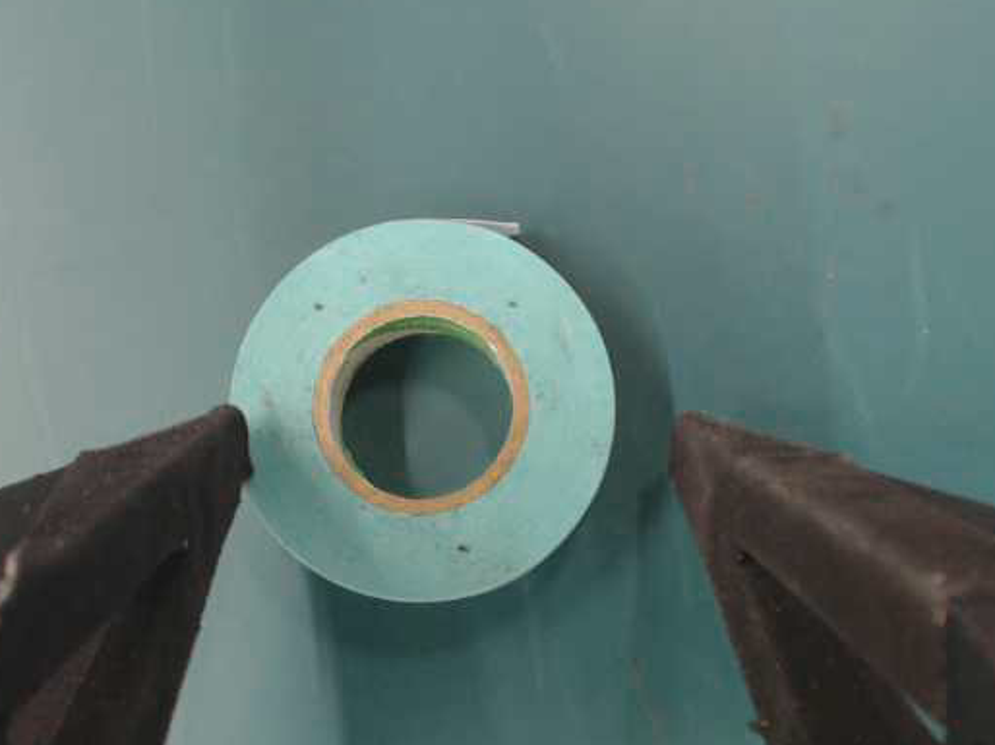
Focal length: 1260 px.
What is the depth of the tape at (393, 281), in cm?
17.7
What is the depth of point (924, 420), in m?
0.177
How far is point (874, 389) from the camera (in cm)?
17.9
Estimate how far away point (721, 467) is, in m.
0.136
